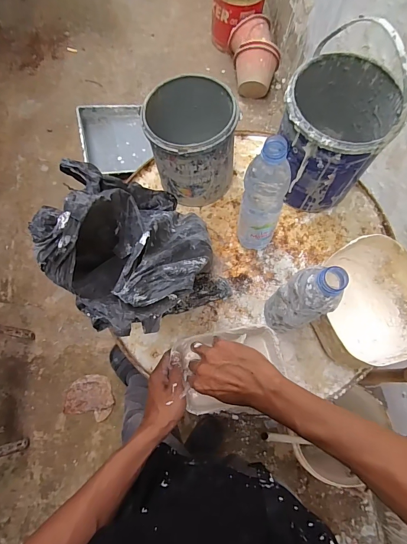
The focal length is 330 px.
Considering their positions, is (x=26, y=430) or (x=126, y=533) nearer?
(x=126, y=533)

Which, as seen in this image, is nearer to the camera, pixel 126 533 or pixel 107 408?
pixel 126 533

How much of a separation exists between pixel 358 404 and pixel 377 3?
1.33m

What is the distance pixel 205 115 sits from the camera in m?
0.62

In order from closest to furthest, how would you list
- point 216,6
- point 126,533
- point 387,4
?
point 126,533 → point 387,4 → point 216,6

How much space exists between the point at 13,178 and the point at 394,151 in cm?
177.9

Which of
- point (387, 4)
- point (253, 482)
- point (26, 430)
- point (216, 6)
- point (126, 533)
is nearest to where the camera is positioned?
point (126, 533)

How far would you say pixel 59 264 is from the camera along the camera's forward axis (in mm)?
351

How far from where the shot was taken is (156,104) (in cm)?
59.1

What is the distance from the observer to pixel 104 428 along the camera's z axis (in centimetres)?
137.1

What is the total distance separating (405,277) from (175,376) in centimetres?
39.4

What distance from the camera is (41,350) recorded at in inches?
58.44

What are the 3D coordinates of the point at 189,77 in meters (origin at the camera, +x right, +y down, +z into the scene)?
(-0.023, -0.329, 0.584)

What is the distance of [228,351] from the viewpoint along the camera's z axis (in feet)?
1.31

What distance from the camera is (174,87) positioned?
0.59m

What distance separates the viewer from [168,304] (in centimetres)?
38.4

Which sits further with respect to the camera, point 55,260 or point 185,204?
point 185,204

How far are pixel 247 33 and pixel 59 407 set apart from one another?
217.1 cm

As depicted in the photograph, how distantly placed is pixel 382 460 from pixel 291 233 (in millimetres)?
434

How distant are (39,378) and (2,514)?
0.51m

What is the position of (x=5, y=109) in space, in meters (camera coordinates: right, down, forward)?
(-1.145, -0.931, 1.980)

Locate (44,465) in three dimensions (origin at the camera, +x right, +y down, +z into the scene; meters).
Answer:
(-0.642, 0.784, 1.312)

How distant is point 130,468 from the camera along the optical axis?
0.42m
